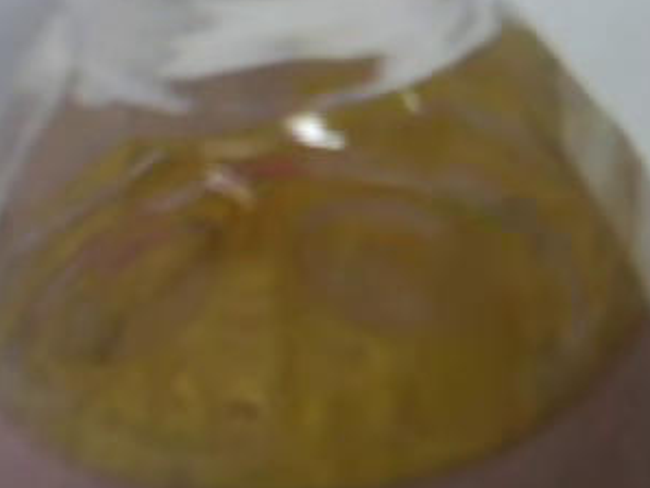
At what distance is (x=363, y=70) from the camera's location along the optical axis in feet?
1.427

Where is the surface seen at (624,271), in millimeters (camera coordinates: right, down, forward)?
(88, 8, 322)

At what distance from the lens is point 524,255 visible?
340 mm

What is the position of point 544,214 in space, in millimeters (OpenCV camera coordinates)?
(70, -10, 348)

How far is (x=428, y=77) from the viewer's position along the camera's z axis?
1.369ft

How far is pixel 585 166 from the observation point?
357 mm

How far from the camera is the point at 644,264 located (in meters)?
0.322

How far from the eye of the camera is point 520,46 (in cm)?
41.4

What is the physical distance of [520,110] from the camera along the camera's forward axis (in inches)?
15.21

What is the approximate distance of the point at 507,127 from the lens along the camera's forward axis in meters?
0.382
